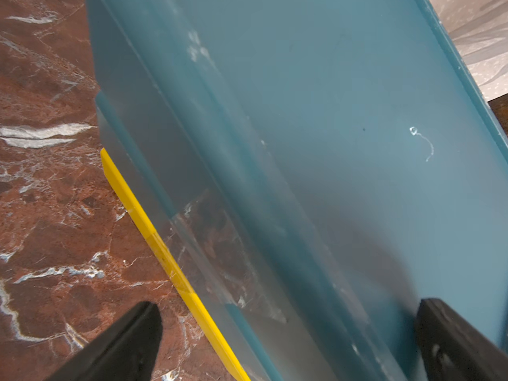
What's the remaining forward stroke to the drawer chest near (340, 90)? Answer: ~5.0cm
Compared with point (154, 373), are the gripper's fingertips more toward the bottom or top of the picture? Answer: top
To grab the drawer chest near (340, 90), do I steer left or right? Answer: right
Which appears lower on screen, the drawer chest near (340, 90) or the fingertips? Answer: the fingertips
